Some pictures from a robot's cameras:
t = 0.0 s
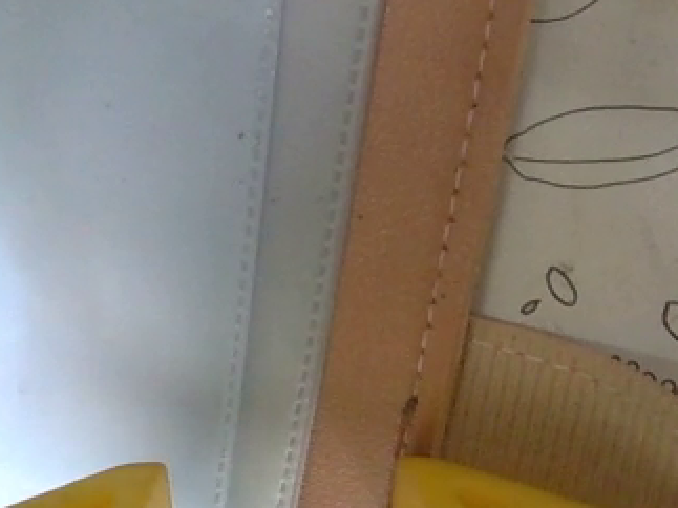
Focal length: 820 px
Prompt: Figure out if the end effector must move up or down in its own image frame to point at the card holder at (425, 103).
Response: Up, in its own frame.

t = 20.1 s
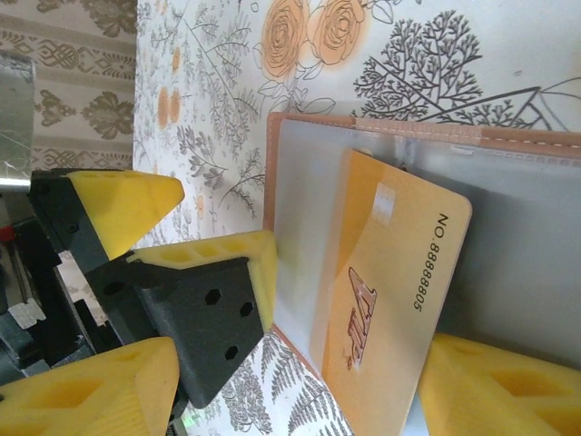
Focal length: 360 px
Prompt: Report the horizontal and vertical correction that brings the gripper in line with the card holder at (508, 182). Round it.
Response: Move 5 cm right and 4 cm up to align with the card holder at (508, 182).

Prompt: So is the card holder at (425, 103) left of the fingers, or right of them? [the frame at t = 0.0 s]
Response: Should be right.

